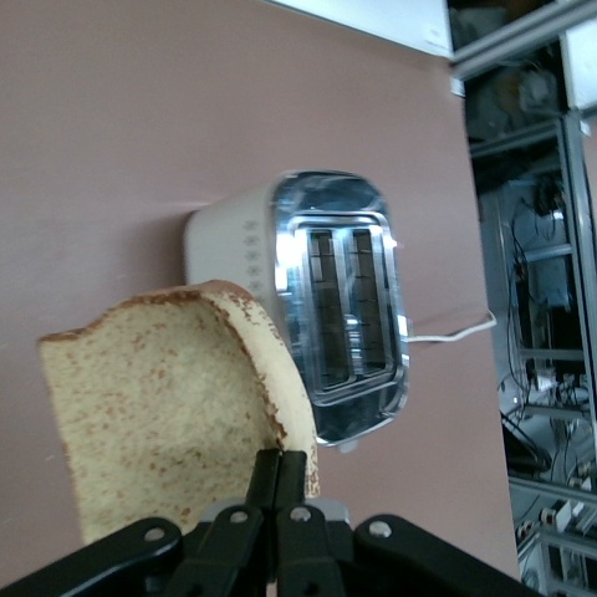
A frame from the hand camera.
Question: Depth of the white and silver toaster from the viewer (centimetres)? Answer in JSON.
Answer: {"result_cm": 42.0}

